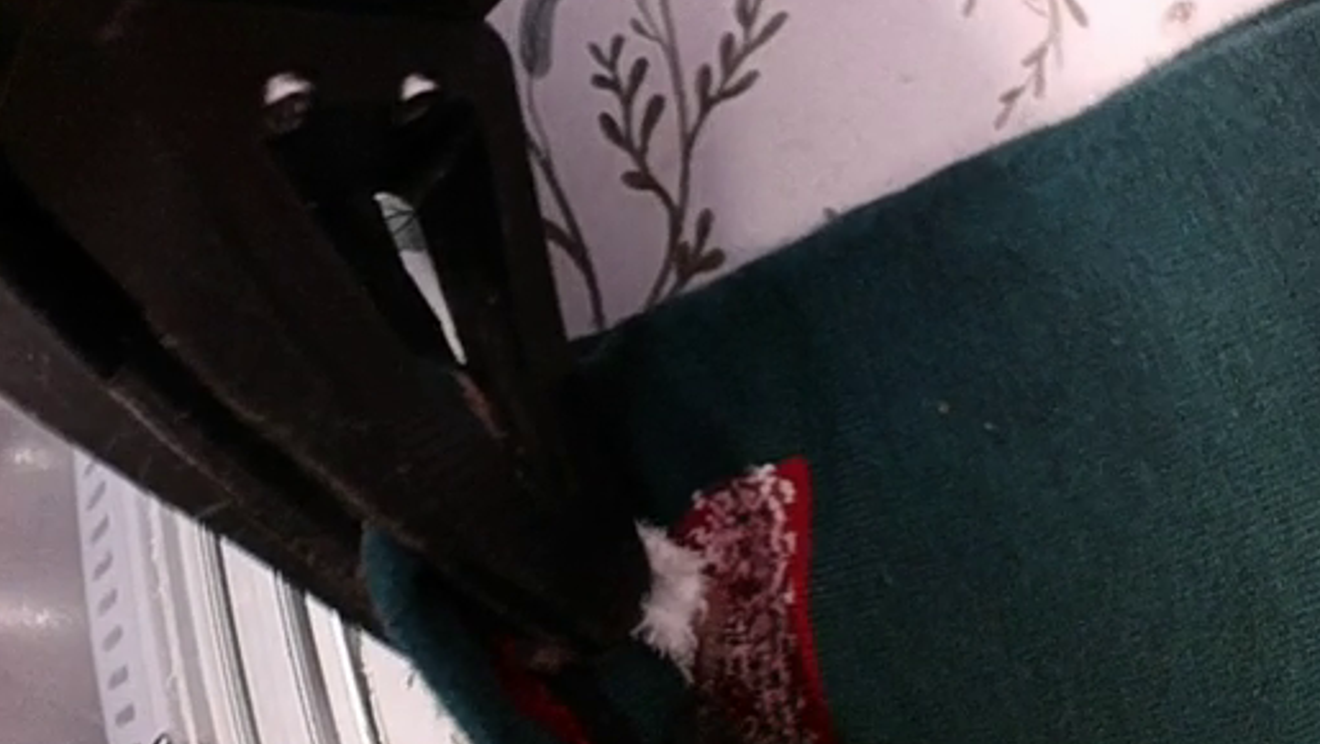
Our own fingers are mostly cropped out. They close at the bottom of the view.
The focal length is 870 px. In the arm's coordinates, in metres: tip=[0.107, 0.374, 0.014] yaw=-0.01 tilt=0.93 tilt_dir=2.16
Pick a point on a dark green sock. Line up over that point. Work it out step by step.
Dark green sock: at (1111, 447)
Going straight down, the gripper lands at: (643, 722)
Error right in the picture ≈ 0.056 m
Error up in the picture ≈ 0.029 m
Picture right, in the arm's axes = (cos(yaw), sin(yaw)) = (cos(-0.01), sin(-0.01)) = (1.000, -0.010)
Picture up, in the arm's axes = (-sin(yaw), cos(yaw)) = (0.010, 1.000)
Move = error right × picture right + error up × picture up = 0.056 × (1.000, -0.010) + 0.029 × (0.010, 1.000) = (0.056, 0.028) m
Goal = tip + move = (0.107, 0.374) + (0.056, 0.028) = (0.163, 0.402) m
Distance to move = √(0.056² + 0.028²) = 0.063 m
Lined up to begin with (within 0.02 m)? 0.063 ≥ 0.02, so no
